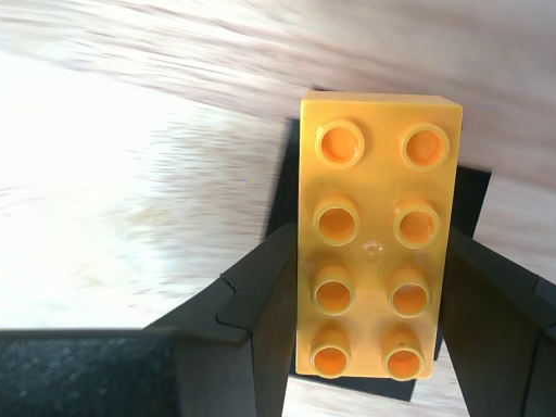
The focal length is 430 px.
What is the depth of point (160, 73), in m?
0.143
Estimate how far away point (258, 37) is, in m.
0.141
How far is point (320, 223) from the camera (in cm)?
8.8
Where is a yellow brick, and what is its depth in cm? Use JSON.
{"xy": [378, 153], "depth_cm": 8.6}
